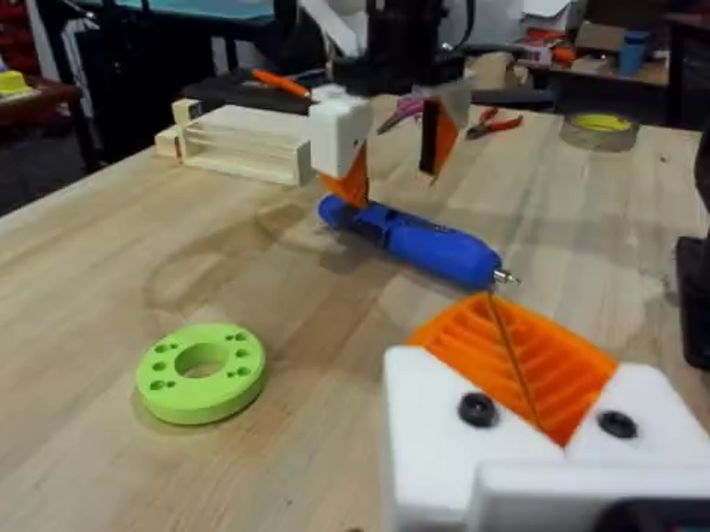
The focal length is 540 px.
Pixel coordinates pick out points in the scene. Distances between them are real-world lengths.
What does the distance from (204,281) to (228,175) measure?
24.7 centimetres

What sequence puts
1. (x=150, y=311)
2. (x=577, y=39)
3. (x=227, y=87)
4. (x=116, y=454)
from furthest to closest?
(x=577, y=39)
(x=227, y=87)
(x=150, y=311)
(x=116, y=454)

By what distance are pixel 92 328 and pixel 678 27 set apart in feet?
5.342

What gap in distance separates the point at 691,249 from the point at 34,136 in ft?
12.279

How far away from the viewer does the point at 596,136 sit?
75.9 cm

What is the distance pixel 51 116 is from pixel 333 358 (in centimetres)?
372.5

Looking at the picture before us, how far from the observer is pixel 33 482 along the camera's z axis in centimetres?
32.5

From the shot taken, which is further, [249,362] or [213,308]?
[213,308]

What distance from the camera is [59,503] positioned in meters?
0.312

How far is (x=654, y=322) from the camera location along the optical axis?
444 mm

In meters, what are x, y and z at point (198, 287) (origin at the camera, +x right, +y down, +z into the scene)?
(-0.143, 0.020, 0.494)

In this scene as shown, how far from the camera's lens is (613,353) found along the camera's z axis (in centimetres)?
41.1

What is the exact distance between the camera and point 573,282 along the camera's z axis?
1.622 feet

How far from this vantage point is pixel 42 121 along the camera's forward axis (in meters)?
3.481

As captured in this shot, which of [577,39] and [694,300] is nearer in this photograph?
[694,300]

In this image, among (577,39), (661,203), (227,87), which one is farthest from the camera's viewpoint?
(577,39)

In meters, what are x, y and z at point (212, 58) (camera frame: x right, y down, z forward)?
(-0.582, -0.848, 2.213)

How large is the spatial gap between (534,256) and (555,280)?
41mm

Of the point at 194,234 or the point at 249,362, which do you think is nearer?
the point at 249,362

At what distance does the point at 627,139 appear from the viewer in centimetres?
76.5

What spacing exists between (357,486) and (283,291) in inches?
8.30

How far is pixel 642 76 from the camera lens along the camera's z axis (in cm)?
196.3

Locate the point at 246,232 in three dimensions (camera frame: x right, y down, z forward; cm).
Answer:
(-11.6, -3.6, 57.8)
